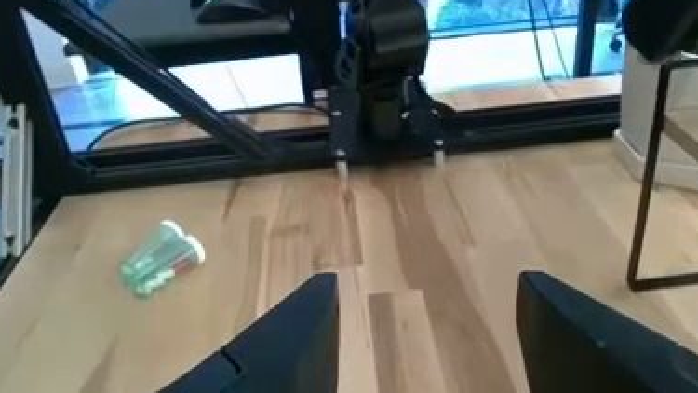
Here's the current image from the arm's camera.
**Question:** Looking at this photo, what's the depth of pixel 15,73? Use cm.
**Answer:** ~59.7 cm

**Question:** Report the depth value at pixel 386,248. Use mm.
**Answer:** ~529 mm

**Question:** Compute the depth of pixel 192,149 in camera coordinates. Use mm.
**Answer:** ~698 mm

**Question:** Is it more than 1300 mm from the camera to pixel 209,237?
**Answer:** no

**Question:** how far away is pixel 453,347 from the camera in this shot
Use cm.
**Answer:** ~42.2 cm

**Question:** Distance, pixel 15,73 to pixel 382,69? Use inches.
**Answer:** ~14.1 in

